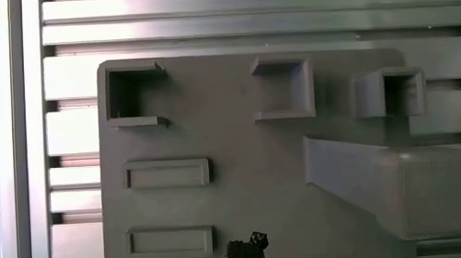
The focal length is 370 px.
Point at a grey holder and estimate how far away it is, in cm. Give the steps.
Pixel: (417, 189)
Edges: (386, 228), (392, 148)
Span in pixels = sqrt((392 - 386)^2 + (228 - 148)^2) = 80 px
Actual span ≈ 2.7 cm
Depth = focal length * actual span / span in pixels = 370 * 2.7 / 80 = 12.5 cm
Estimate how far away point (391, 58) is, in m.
0.258
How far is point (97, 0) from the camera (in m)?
0.261
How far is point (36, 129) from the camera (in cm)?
25.6
